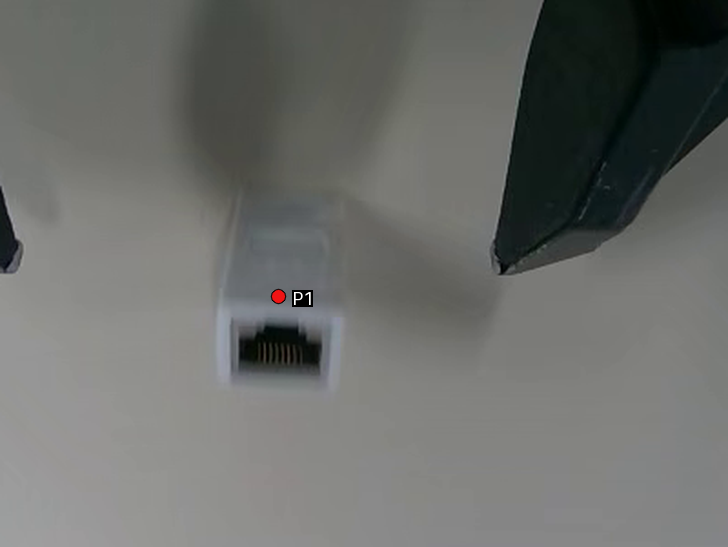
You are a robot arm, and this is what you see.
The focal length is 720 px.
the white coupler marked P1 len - 35 mm
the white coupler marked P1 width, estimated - 22 mm
